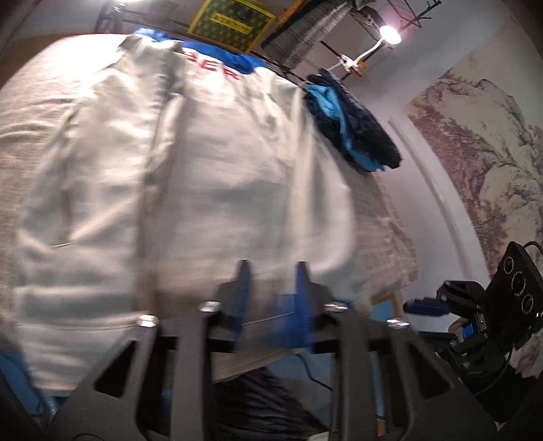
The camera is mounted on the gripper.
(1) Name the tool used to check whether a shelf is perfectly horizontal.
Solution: A spirit level
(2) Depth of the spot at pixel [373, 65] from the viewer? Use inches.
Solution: 51.6 inches.
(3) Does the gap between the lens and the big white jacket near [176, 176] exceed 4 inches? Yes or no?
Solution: Yes.
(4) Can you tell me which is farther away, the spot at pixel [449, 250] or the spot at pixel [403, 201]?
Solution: The spot at pixel [403, 201].
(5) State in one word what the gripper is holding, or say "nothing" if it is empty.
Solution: Nothing
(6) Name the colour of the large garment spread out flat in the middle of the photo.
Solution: White or off-white
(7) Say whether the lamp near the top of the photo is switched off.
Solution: No, the lamp is lit.
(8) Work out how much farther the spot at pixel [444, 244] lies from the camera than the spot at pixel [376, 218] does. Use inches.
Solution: 14.7 inches.
